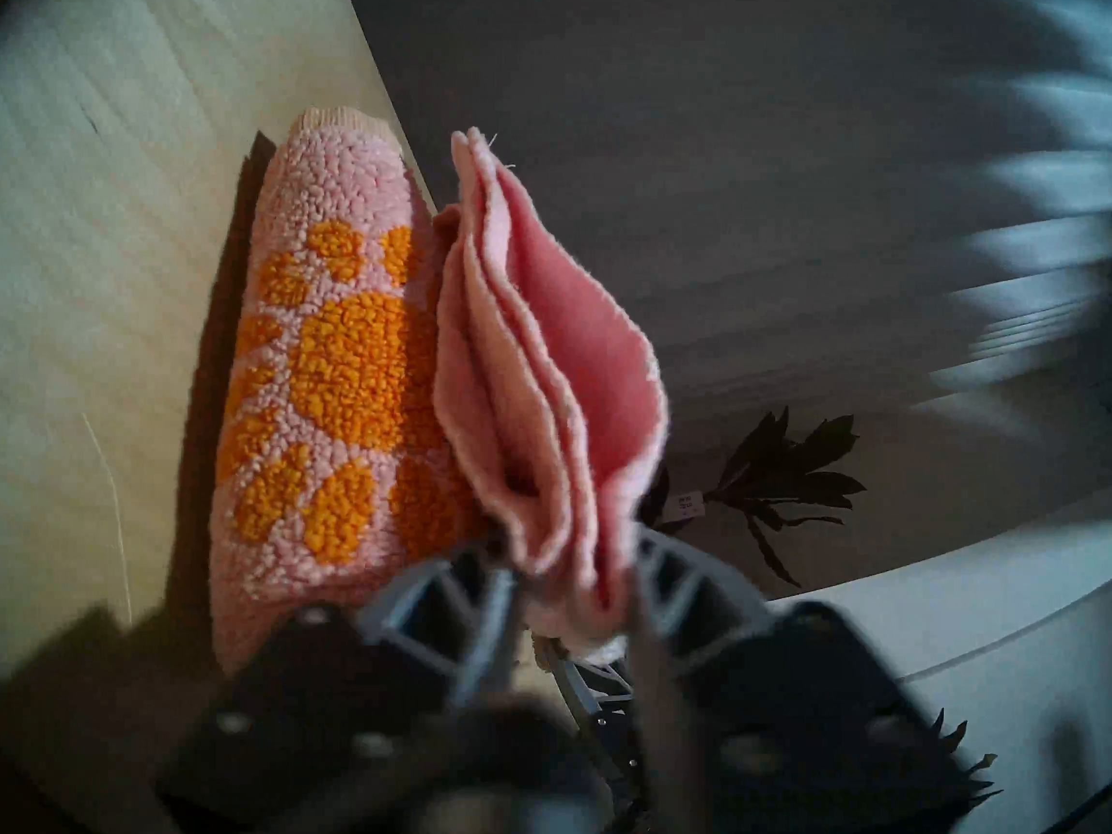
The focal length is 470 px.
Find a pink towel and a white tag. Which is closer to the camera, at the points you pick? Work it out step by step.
Pink towel: at (340, 482), depth ≈ 9.6 cm
White tag: at (685, 505), depth ≈ 134.5 cm
Compare the depths: 9.6 < 134.5
Answer: pink towel
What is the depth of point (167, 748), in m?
0.069
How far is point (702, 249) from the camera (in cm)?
101.7
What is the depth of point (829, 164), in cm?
90.5
